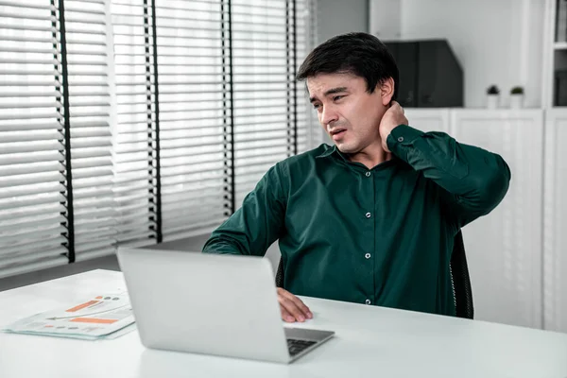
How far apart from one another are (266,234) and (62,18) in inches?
51.0

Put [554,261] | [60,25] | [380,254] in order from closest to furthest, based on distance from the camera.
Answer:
[380,254]
[60,25]
[554,261]

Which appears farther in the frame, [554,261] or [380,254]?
[554,261]

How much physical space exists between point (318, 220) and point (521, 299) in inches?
81.0

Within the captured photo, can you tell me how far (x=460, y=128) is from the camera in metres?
4.05

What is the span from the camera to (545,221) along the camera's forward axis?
3.84m

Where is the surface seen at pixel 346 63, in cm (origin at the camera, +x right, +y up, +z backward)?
(18, 37, -227)

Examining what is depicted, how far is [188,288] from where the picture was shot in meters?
1.52

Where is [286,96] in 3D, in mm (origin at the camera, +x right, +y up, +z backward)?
(19, 518, -4344)

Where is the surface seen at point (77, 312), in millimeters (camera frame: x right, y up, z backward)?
(-517, -309, -1938)

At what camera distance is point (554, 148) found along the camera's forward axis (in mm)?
3775

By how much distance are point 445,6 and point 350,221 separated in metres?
2.56

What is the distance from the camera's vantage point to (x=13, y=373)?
1.51 metres

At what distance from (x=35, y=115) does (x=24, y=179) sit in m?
0.24

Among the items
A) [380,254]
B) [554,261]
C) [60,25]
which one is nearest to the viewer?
[380,254]

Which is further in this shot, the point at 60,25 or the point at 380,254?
the point at 60,25

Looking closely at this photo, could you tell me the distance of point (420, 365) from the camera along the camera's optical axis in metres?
1.49

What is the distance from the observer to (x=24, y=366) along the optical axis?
1556 mm

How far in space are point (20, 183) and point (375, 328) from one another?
170cm

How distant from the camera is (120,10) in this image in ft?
10.9

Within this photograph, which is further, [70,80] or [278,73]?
[278,73]

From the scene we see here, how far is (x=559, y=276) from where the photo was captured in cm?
382

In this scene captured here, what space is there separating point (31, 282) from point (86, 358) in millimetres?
1608
